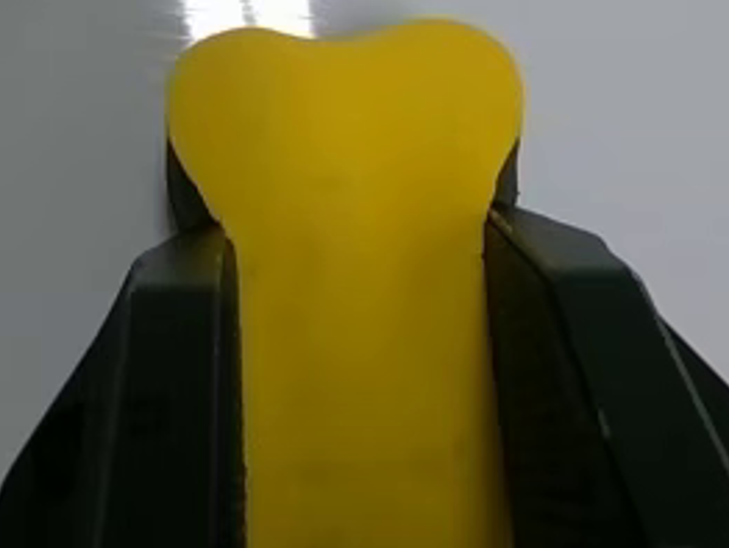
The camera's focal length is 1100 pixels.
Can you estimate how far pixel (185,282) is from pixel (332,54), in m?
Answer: 0.029 m
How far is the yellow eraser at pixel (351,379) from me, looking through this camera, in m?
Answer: 0.090 m
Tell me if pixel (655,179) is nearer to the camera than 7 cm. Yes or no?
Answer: no
